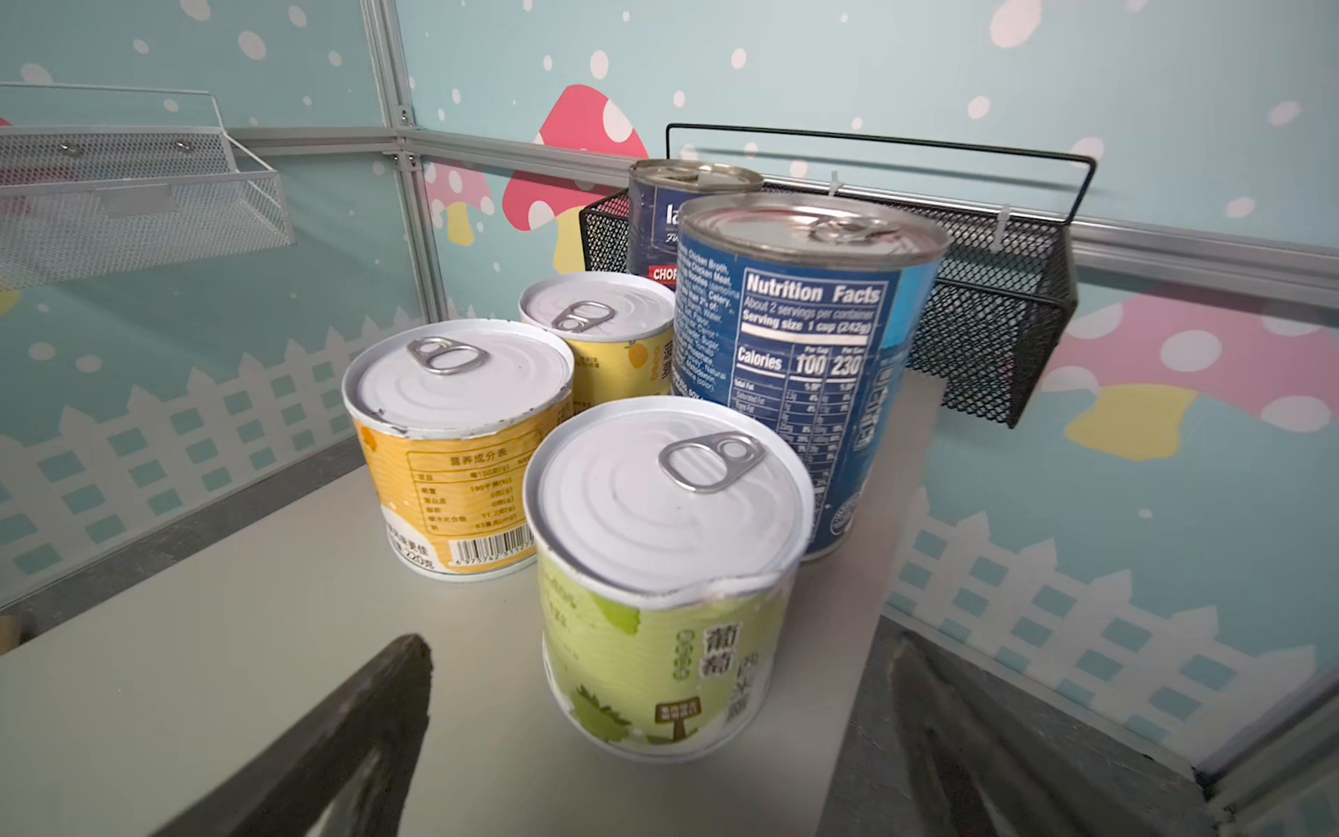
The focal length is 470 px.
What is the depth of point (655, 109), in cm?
54.3
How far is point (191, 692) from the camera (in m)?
0.131
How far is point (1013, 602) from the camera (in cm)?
51.8
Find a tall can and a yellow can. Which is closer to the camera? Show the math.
Tall can: at (806, 274), depth ≈ 12.3 cm
Yellow can: at (611, 312), depth ≈ 21.4 cm
Comparison: 12.3 < 21.4
Answer: tall can
